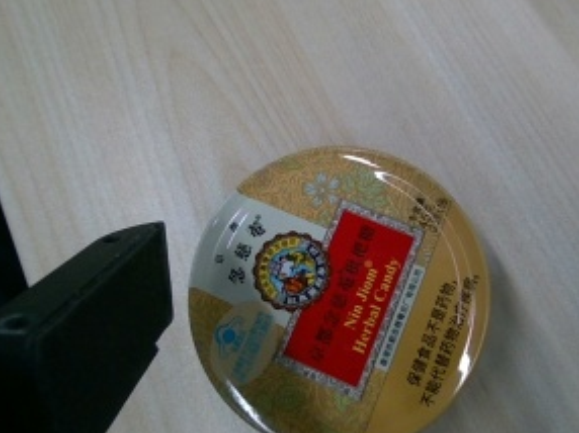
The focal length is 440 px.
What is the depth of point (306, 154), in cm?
10.8
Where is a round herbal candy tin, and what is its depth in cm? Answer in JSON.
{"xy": [339, 288], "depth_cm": 10.1}
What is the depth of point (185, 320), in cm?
12.4
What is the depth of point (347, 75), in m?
0.14
